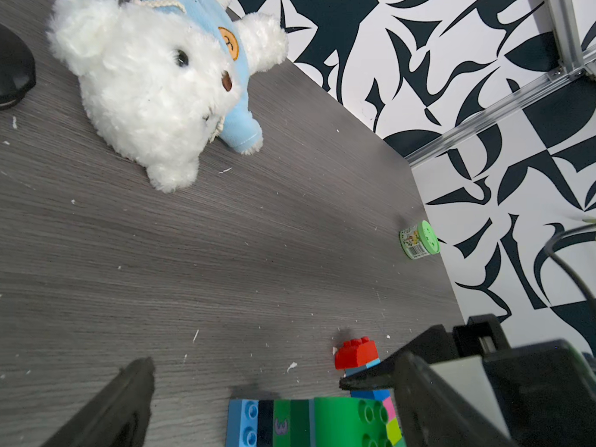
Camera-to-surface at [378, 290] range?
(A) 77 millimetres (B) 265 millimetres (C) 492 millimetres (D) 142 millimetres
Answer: C
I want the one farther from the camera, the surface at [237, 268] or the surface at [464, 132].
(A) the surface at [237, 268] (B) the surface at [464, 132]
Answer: B
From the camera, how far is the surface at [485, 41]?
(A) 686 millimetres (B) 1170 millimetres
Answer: A
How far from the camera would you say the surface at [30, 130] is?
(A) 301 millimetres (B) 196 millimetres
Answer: B
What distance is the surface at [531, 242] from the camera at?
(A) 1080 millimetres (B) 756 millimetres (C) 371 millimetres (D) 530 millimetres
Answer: B
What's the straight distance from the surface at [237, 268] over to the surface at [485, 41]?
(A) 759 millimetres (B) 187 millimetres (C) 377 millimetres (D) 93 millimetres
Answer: A
